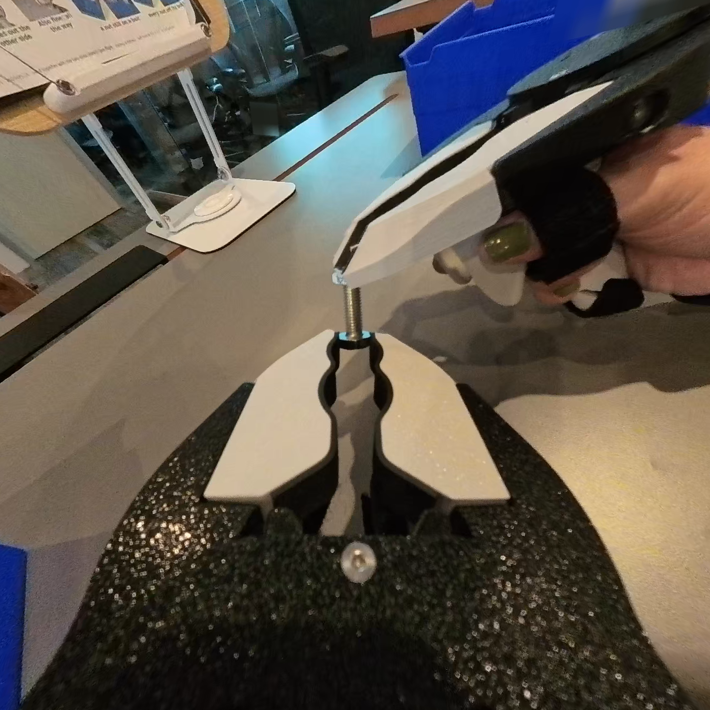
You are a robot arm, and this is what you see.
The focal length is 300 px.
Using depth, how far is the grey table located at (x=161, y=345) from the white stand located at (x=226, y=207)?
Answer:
Roughly 9.9 in in a straight line.
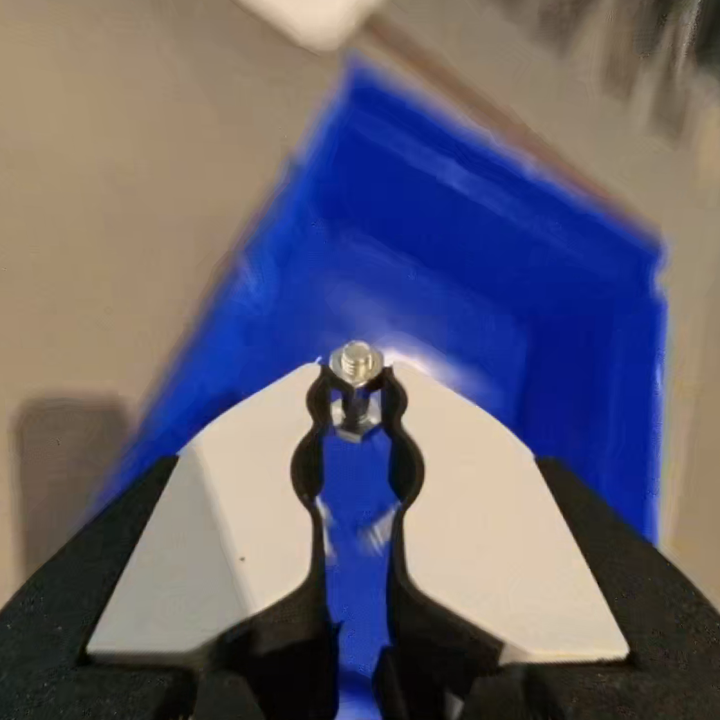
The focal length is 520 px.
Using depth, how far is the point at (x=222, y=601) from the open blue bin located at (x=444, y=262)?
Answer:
Roughly 12.6 in in a straight line.
